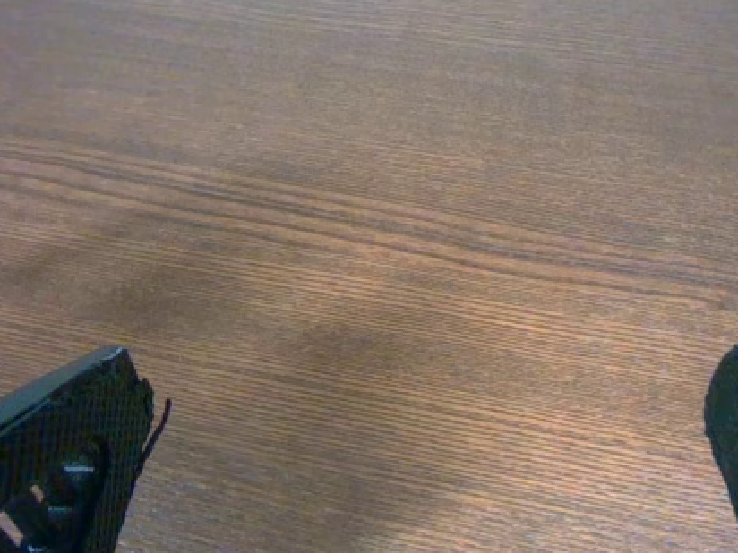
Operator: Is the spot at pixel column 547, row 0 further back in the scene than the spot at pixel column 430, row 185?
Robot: yep
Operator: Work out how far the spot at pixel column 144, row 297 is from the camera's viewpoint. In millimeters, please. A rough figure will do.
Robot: 274
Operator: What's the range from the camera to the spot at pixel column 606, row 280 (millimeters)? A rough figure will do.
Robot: 260
